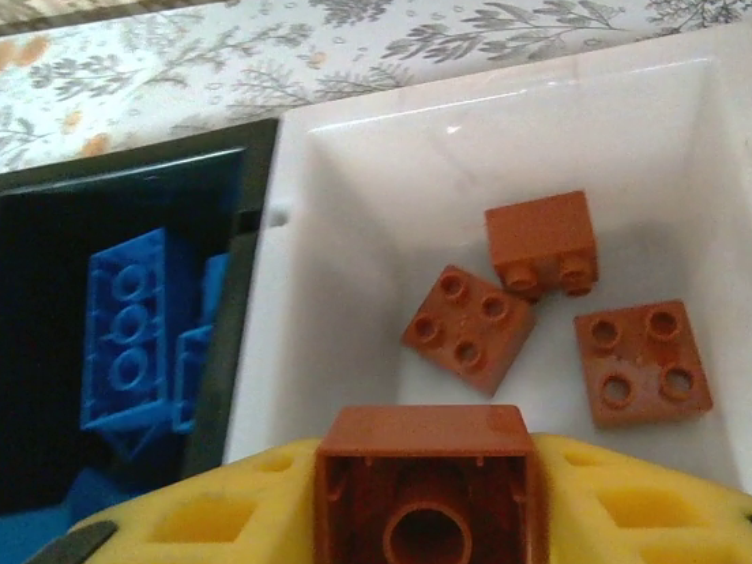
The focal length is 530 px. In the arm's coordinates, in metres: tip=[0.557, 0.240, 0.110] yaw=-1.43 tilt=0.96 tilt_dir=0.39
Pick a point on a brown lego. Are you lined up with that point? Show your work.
Brown lego: pixel (640, 356)
Where the gripper would land if lowered vertically: (428, 462)
Error right in the picture ≈ 0.043 m
Error up in the picture ≈ 0.033 m
Picture right, in the arm's axes = (cos(yaw), sin(yaw)) = (cos(-1.43), sin(-1.43)) = (0.140, -0.990)
Picture up, in the arm's axes = (-sin(yaw), cos(yaw)) = (0.990, 0.140)
Move = error right * picture right + error up * picture up = 0.043 * (0.140, -0.990) + 0.033 * (0.990, 0.140) = (0.039, -0.038) m
New position = tip + move = (0.557, 0.240) + (0.039, -0.038) = (0.596, 0.202) m
Distance to move = sqrt(0.039^2 + (-0.038)^2) = 0.054 m
Lined up (within 0.02 m)? 0.054 >= 0.02, so no
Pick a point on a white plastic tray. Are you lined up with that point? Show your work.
White plastic tray: pixel (668, 127)
Where the gripper would land if lowered vertically: (428, 462)
Error right in the picture ≈ 0.058 m
Error up in the picture ≈ 0.080 m
Picture right, in the arm's axes = (cos(yaw), sin(yaw)) = (cos(-1.43), sin(-1.43)) = (0.140, -0.990)
Picture up, in the arm's axes = (-sin(yaw), cos(yaw)) = (0.990, 0.140)
Move = error right * picture right + error up * picture up = 0.058 * (0.140, -0.990) + 0.080 * (0.990, 0.140) = (0.087, -0.046) m
New position = tip + move = (0.557, 0.240) + (0.087, -0.046) = (0.644, 0.194) m
Distance to move = sqrt(0.087^2 + (-0.046)^2) = 0.098 m
Lined up (within 0.02 m)? 0.098 >= 0.02, so no
